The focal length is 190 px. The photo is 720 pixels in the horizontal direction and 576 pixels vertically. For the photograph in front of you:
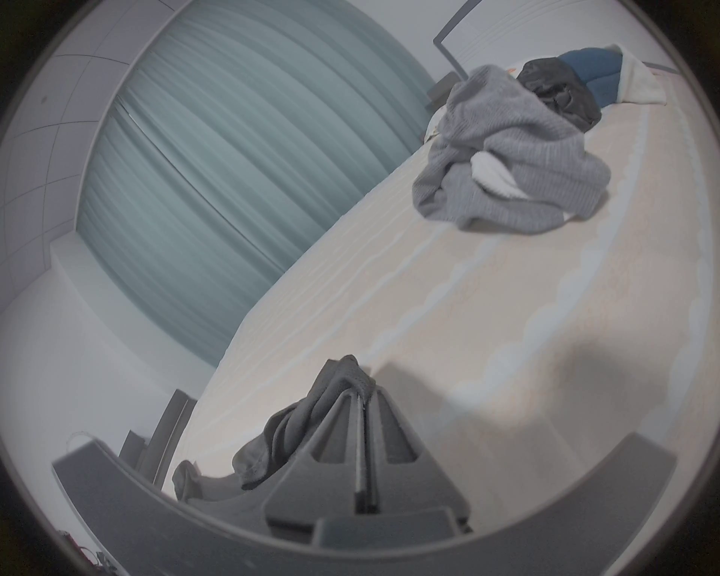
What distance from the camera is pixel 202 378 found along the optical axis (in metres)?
1.63

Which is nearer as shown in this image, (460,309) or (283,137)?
(460,309)

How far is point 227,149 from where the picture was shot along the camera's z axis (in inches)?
36.39

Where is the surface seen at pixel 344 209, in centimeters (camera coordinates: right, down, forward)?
(-9.7, -50.9, 119.1)

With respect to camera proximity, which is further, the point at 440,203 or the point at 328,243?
the point at 328,243

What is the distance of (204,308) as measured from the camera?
146.2 cm

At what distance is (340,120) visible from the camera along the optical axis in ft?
3.08

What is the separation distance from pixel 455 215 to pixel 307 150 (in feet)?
3.98

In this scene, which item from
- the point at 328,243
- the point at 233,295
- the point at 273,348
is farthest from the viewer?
the point at 233,295

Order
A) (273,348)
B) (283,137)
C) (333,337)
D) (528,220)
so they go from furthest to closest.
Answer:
(283,137) > (273,348) > (333,337) > (528,220)

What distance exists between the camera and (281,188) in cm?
109.5

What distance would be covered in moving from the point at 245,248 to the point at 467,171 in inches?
56.70

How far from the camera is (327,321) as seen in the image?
0.797ft

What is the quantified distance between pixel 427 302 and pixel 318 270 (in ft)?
1.22

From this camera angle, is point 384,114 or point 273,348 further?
point 384,114

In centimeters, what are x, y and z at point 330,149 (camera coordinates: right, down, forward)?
(-17.8, -84.4, 101.4)

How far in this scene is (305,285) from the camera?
0.47m

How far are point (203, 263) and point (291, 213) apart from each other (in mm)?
848

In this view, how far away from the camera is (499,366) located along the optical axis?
0.08m

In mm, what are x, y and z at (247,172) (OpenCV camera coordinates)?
(-717, -738, 1017)

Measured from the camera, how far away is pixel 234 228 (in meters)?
1.18

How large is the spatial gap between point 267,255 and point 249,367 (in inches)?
43.29

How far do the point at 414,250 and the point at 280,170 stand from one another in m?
1.22
